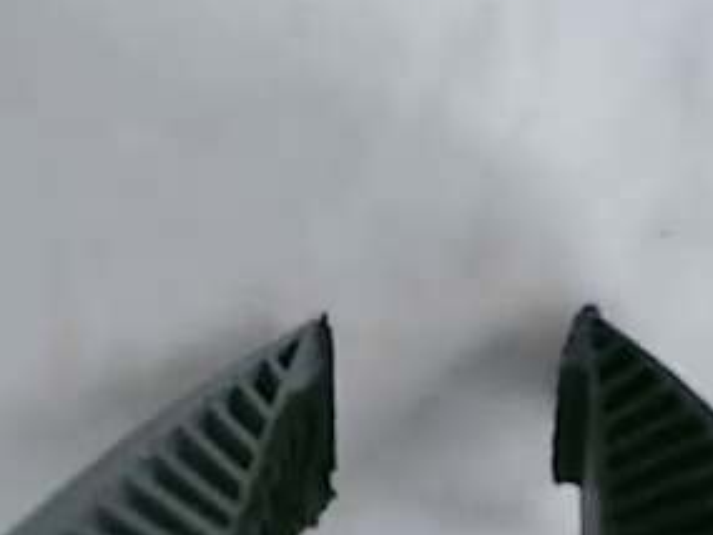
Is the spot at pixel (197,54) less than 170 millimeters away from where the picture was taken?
yep

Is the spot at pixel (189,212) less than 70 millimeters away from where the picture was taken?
nope

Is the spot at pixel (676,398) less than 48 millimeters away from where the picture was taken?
nope

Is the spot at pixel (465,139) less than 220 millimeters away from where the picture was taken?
yep

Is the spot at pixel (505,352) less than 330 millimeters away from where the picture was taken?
yep

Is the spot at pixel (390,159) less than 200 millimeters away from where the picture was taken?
yep

